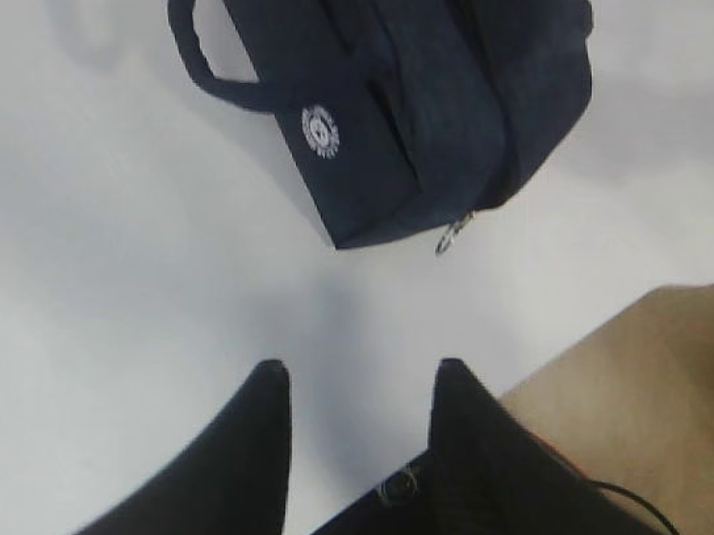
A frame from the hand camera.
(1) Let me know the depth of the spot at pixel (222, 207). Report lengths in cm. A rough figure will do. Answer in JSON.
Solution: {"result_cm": 44}
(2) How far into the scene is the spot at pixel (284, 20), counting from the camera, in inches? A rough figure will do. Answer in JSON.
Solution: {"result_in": 14}
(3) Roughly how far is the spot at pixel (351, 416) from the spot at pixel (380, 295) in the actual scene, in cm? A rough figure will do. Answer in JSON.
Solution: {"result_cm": 8}
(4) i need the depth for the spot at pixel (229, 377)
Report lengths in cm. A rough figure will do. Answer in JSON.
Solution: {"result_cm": 42}
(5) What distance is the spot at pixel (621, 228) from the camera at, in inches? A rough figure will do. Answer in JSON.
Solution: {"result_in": 20}
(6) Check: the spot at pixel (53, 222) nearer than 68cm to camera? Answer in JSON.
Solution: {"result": true}
